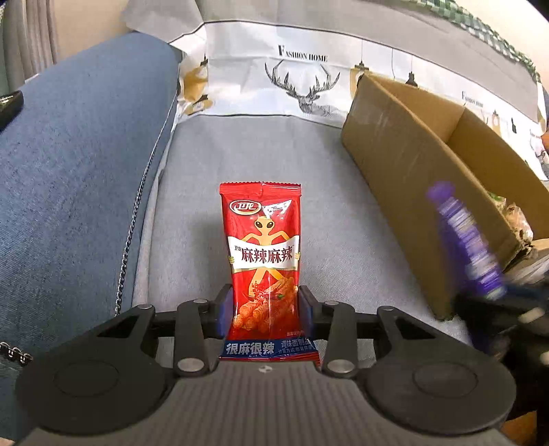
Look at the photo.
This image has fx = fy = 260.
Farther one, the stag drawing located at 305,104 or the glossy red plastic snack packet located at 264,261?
the stag drawing
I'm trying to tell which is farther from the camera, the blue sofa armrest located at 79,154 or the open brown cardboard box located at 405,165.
the open brown cardboard box
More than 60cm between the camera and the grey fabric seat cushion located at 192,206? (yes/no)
no
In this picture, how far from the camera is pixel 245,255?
16.2cm
